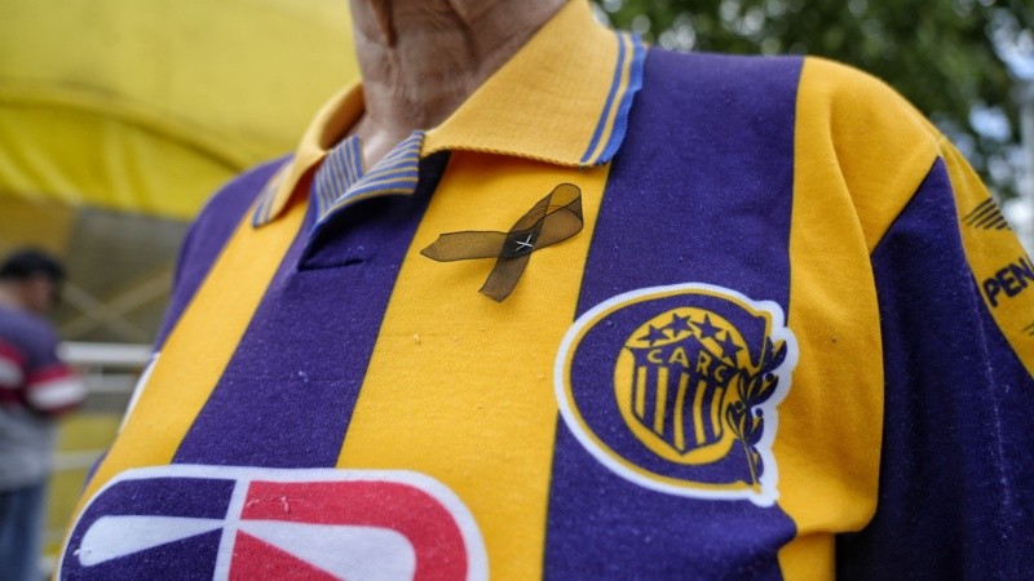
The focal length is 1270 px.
Operator: the club crest patch at column 679, row 390 broader than 0.1 metres
Robot: No.
Operator: The dark mourning ribbon — depth? No need to be exact. Answer in a sentence.
Robot: I'd estimate 0.49 metres.
